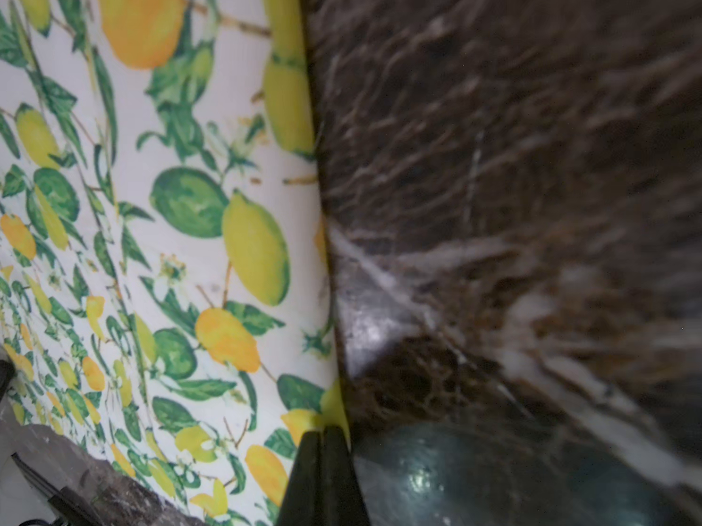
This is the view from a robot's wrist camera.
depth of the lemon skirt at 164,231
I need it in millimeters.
85 millimeters.

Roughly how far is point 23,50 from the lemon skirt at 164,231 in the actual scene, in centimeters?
8.1 centimeters.

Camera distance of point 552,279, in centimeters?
5.8 centimeters.

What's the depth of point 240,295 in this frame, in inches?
3.3 inches.

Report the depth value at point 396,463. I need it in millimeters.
90 millimeters.

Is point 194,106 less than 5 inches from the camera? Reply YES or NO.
YES.

